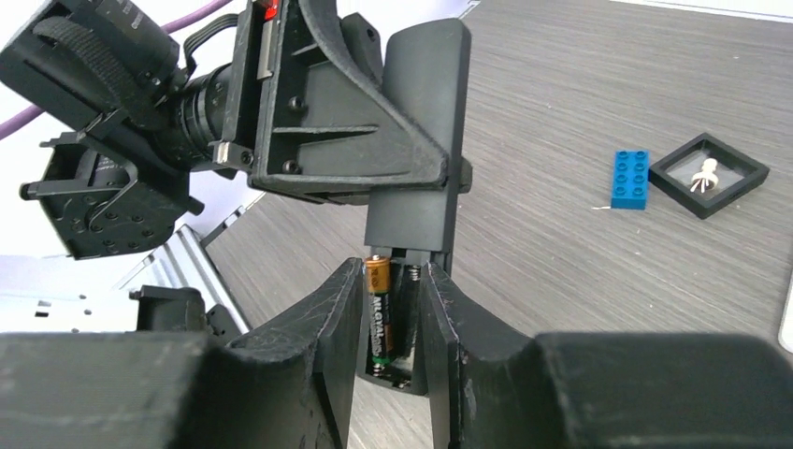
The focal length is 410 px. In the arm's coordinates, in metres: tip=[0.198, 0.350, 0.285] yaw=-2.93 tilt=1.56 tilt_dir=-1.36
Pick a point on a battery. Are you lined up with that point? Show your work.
Battery: pixel (378, 262)
Where the gripper would land, going straight down: (402, 287)
Offset right in the image ≈ -0.007 m
Offset up in the image ≈ 0.009 m
Image right, in the arm's axes = (cos(yaw), sin(yaw)) = (cos(-2.93), sin(-2.93)) = (-0.978, -0.210)
Image up, in the arm's axes = (-sin(yaw), cos(yaw)) = (0.210, -0.978)
Move = offset right × image right + offset up × image up = -0.007 × (-0.978, -0.210) + 0.009 × (0.210, -0.978) = (0.009, -0.007) m
Target = tip + move = (0.198, 0.350) + (0.009, -0.007) = (0.207, 0.343) m
Length of the move = √(0.009² + (-0.007)²) = 0.011 m
Lined up (within 0.02 m)? 0.011 < 0.02, so yes
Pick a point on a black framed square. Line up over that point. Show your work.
Black framed square: pixel (675, 172)
Where the gripper would land, going straight down: (402, 287)
Offset right in the image ≈ 0.210 m
Offset up in the image ≈ 0.221 m
Image right, in the arm's axes = (cos(yaw), sin(yaw)) = (cos(-2.93), sin(-2.93)) = (-0.978, -0.210)
Image up, in the arm's axes = (-sin(yaw), cos(yaw)) = (0.210, -0.978)
Move = offset right × image right + offset up × image up = 0.210 × (-0.978, -0.210) + 0.221 × (0.210, -0.978) = (-0.159, -0.260) m
Target = tip + move = (0.198, 0.350) + (-0.159, -0.260) = (0.039, 0.090) m
Length of the move = √((-0.159)² + (-0.260)²) = 0.305 m
Lined up already (within 0.02 m)? 0.305 ≥ 0.02, so no
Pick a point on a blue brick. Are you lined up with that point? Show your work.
Blue brick: pixel (631, 161)
Where the gripper would land, going straight down: (402, 287)
Offset right in the image ≈ 0.173 m
Offset up in the image ≈ 0.238 m
Image right, in the arm's axes = (cos(yaw), sin(yaw)) = (cos(-2.93), sin(-2.93)) = (-0.978, -0.210)
Image up, in the arm's axes = (-sin(yaw), cos(yaw)) = (0.210, -0.978)
Move = offset right × image right + offset up × image up = 0.173 × (-0.978, -0.210) + 0.238 × (0.210, -0.978) = (-0.119, -0.269) m
Target = tip + move = (0.198, 0.350) + (-0.119, -0.269) = (0.079, 0.081) m
Length of the move = √((-0.119)² + (-0.269)²) = 0.294 m
Lined up (within 0.02 m)? 0.294 ≥ 0.02, so no
